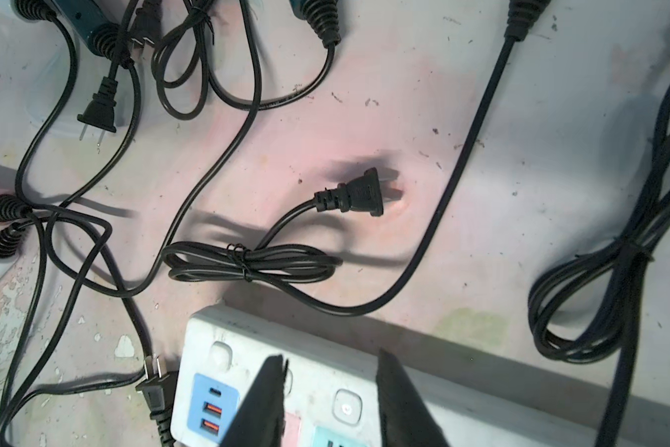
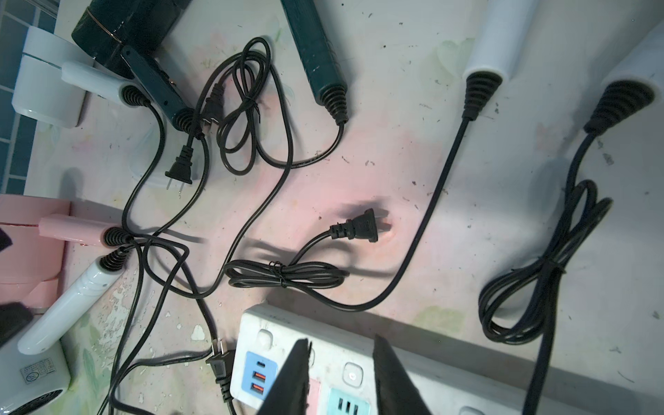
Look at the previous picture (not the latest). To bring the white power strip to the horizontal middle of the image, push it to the left.
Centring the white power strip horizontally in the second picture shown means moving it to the left.
